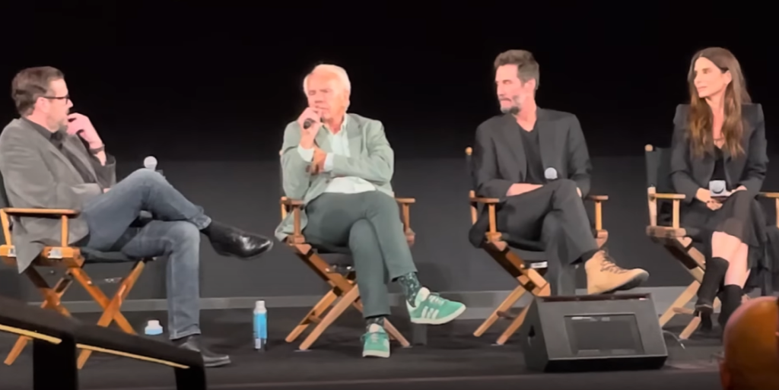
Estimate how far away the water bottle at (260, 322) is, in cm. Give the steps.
Edges: (260, 299), (259, 350)
Real span ≈ 18.9 cm
Apparent span = √((260 - 259)² + (350 - 299)²) = 51 px
Focal length ≈ 1730 px
Distance from the camera = focal length × real span / apparent span = 1730 × 18.9 / 51 = 641.1 cm
